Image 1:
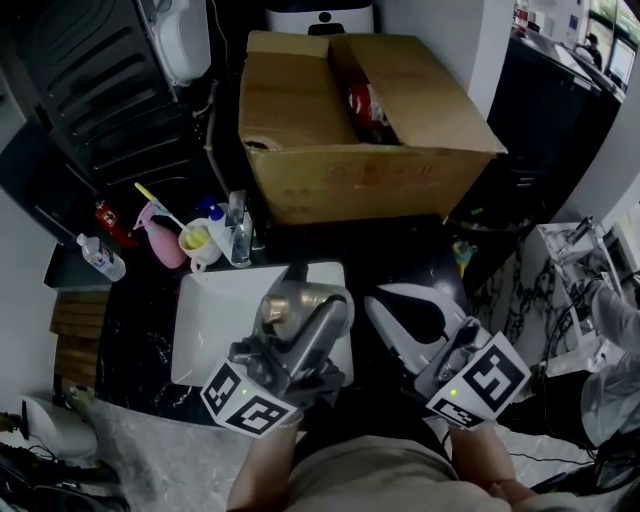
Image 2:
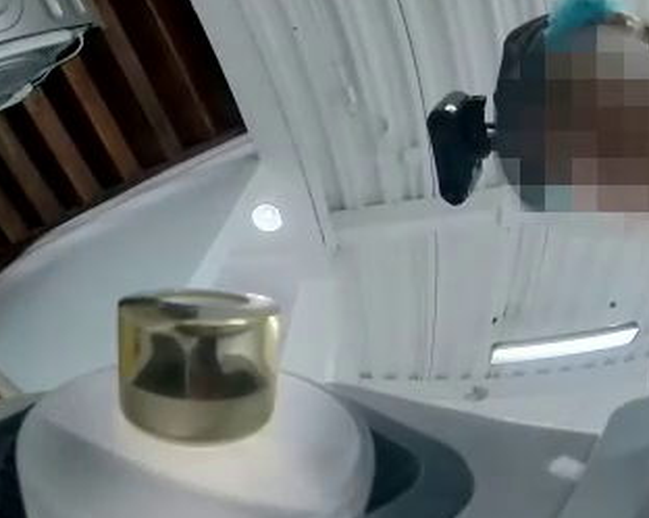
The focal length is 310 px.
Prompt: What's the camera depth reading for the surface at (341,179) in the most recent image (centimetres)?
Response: 199 centimetres

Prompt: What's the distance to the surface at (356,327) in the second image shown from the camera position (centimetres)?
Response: 284 centimetres

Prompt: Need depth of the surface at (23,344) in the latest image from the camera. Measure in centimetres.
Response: 77 centimetres

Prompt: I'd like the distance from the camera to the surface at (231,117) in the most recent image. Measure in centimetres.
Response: 170 centimetres

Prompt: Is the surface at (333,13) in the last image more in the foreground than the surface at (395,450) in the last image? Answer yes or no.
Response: no

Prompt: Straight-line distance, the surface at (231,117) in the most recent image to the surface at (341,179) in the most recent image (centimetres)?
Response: 77 centimetres

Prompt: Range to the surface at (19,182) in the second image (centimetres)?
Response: 112 centimetres

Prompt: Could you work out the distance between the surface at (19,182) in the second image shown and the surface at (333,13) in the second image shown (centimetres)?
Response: 192 centimetres

